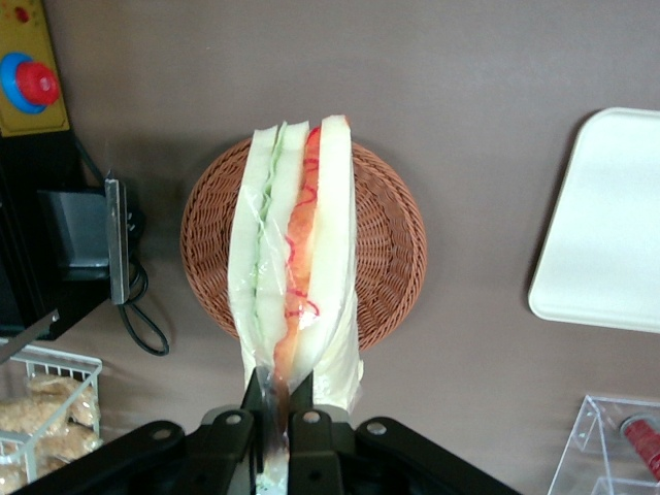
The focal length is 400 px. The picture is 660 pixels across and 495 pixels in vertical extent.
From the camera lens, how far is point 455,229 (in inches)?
19.96

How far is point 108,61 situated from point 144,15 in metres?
0.07

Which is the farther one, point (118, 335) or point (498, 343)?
point (118, 335)

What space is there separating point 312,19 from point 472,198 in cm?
27.6

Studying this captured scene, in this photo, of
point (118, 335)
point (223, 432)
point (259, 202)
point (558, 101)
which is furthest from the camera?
point (118, 335)

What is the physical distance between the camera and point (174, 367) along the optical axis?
2.055ft

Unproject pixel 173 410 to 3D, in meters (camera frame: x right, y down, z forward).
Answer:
(-0.265, 0.263, 0.662)

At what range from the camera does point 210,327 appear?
592 millimetres

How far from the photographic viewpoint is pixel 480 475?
0.297 ft

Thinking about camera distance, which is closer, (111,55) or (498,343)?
(111,55)

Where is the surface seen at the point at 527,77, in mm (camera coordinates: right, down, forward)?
(214, -192, 437)

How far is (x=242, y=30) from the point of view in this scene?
1.448ft

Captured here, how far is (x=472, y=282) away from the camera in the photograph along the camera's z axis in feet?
1.75

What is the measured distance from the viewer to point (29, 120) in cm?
42.5

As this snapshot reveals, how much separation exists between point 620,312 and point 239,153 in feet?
1.73

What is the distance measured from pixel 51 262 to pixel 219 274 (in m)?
0.19

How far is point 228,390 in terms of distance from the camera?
63.5 centimetres

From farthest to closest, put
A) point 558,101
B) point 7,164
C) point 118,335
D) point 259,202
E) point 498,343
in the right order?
point 118,335 → point 498,343 → point 558,101 → point 7,164 → point 259,202

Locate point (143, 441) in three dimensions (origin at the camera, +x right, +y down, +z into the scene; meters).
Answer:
(-0.048, 0.048, 0.102)

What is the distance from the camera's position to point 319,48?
1.451 feet

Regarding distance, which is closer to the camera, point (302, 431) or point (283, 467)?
point (302, 431)

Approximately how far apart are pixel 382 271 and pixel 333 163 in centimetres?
36.7

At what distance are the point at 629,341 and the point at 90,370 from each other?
80.2 centimetres
